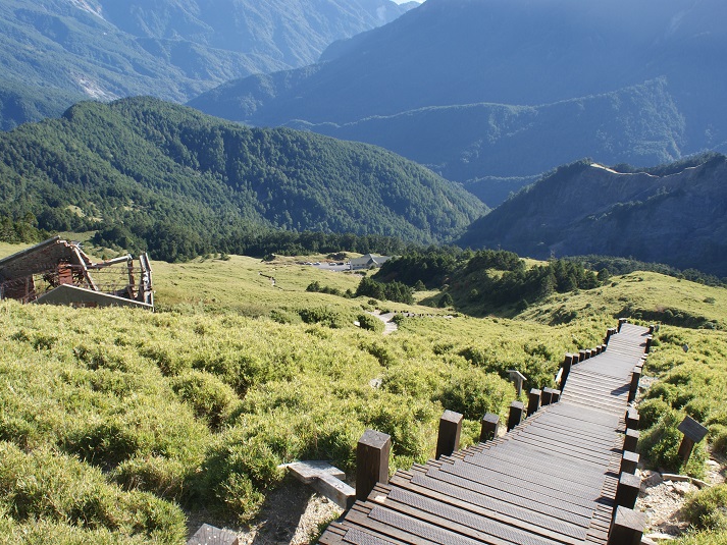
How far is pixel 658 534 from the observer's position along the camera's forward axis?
764cm

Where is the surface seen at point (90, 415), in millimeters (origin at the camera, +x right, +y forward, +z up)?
(-4498, 7806, -2353)

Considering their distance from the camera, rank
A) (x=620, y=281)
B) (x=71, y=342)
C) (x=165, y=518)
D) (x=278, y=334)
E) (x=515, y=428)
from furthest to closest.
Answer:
(x=620, y=281), (x=278, y=334), (x=71, y=342), (x=515, y=428), (x=165, y=518)

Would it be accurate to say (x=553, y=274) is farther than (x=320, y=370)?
Yes

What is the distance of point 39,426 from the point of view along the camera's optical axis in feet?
23.9

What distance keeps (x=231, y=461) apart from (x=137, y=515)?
4.60 feet

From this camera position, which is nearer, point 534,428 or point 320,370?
point 534,428

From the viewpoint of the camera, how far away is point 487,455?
7147 millimetres

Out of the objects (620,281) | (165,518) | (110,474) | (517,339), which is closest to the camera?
(165,518)

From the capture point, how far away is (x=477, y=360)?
1866cm

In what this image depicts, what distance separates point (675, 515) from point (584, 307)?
48.5 m

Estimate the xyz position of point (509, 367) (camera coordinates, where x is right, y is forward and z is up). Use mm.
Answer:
(5393, 17894, -3523)

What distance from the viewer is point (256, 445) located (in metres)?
7.07

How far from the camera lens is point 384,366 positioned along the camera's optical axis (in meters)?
16.6

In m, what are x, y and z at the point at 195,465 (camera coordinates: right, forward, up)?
(-2.46, 6.96, -2.82)

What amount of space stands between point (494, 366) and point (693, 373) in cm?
720

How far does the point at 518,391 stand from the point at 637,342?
13088 millimetres

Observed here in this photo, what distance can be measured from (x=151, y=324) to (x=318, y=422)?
10.4 m

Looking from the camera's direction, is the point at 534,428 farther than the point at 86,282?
No

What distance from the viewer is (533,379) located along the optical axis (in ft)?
55.4

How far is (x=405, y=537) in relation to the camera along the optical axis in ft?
14.9

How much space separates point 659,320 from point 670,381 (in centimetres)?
3440

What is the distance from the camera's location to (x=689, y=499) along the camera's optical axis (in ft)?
26.9
